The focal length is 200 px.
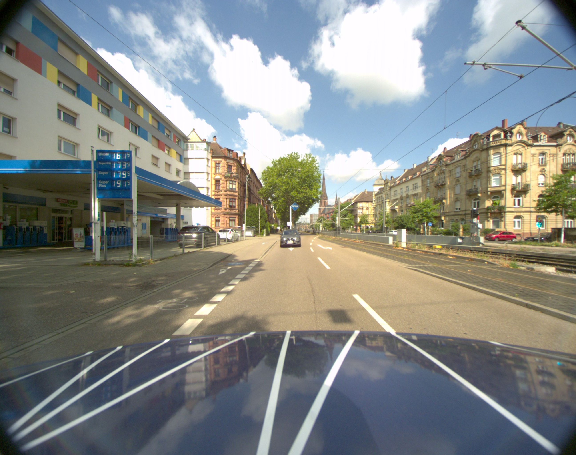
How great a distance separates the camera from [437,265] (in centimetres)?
845

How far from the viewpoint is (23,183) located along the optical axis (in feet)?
41.0

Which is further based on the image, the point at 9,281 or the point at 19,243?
the point at 19,243

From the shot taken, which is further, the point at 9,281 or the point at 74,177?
the point at 74,177

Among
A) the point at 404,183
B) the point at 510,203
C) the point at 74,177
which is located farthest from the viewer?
the point at 404,183

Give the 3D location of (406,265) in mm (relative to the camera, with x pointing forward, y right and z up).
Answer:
(8647, 5014, -1511)

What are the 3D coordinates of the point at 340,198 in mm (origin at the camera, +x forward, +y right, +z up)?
(35494, 8953, 5543)

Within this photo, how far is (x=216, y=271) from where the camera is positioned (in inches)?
327

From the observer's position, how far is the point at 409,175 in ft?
195

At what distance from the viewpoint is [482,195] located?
122ft

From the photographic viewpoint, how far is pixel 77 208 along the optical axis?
18.9 metres

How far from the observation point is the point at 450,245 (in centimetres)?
2054

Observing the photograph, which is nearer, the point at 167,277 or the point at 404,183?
the point at 167,277

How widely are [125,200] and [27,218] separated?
16155mm

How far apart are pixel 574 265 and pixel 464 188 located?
130 feet

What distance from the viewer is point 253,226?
38.9 metres

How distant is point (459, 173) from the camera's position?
42.6m

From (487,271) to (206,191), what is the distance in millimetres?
39581

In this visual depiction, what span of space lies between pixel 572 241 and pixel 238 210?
4463cm

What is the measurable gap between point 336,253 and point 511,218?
41239 millimetres

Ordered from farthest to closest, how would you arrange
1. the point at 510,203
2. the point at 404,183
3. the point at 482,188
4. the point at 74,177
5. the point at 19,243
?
1. the point at 404,183
2. the point at 482,188
3. the point at 510,203
4. the point at 19,243
5. the point at 74,177

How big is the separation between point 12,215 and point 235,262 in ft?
73.9

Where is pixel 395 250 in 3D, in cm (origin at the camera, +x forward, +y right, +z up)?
(1477, 773, -148)
